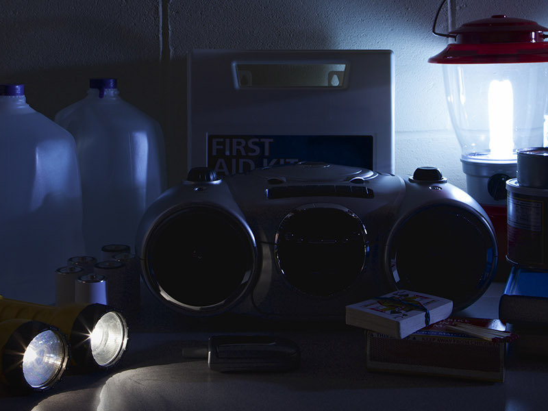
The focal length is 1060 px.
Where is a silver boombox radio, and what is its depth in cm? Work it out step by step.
Location: (312, 241)
Endpoints: (140, 244), (492, 235)
Size in the image = √((492 - 140)² + (244 - 235)²) = 352 px
True size ≈ 36.7 cm
Depth = focal length · true size / size in the image = 1060 · 36.7 / 352 = 110.5 cm
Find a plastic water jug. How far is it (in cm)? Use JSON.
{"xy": [3, 205], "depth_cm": 122.9}
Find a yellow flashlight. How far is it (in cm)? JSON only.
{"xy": [71, 319], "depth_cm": 99.2}
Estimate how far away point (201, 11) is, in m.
1.48
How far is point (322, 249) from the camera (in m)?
1.10
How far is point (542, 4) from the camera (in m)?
1.50
